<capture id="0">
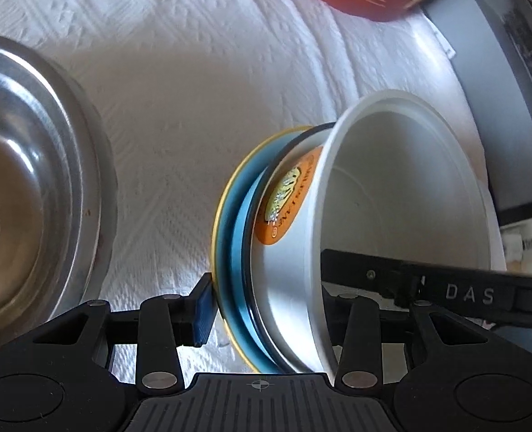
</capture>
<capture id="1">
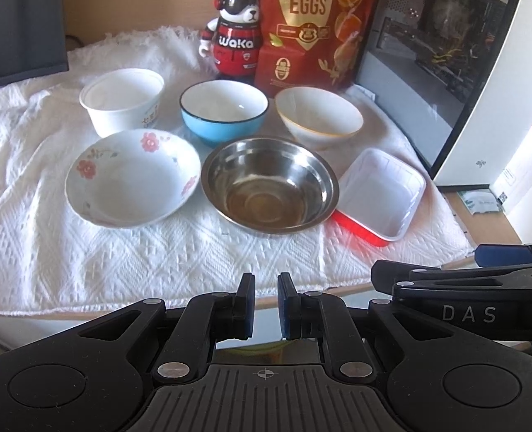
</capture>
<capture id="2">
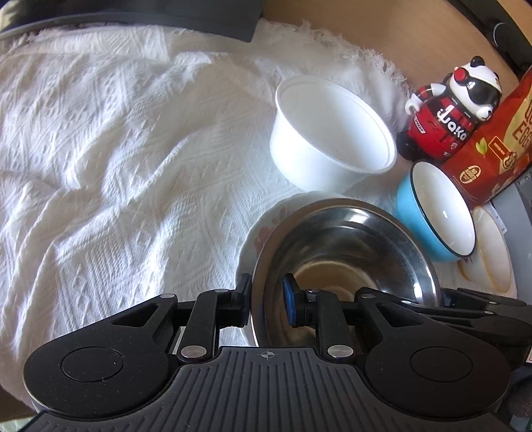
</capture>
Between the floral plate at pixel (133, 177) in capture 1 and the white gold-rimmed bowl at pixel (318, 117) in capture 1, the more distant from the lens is the white gold-rimmed bowl.
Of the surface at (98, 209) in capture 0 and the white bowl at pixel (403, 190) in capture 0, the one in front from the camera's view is the surface at (98, 209) in capture 0.
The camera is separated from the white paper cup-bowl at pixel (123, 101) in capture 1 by 0.508 m.
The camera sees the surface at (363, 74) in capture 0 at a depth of 0.328 m.
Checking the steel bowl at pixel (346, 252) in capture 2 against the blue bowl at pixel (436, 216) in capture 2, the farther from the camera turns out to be the blue bowl.
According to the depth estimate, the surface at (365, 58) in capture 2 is 0.332 m from the camera.
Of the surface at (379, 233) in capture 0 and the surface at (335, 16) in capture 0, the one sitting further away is the surface at (335, 16) in capture 0.
